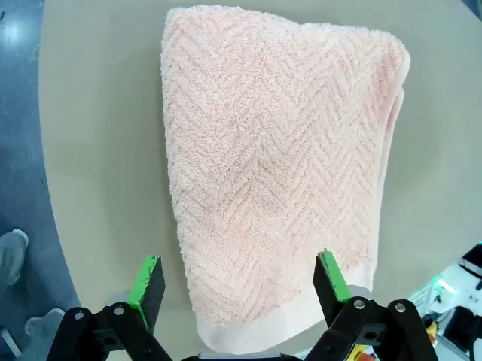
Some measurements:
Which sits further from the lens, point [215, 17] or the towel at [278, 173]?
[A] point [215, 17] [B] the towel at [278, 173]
[B]
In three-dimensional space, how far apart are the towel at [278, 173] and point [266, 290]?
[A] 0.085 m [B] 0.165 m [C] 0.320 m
[A]
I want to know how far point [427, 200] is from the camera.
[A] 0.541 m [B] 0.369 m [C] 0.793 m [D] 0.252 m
[B]
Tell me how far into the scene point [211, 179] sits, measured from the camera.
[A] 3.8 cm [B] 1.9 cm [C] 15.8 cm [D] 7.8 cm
[C]
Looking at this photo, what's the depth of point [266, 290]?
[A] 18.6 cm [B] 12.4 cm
[A]
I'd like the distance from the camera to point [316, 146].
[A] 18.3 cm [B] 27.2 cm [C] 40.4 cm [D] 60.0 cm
[A]
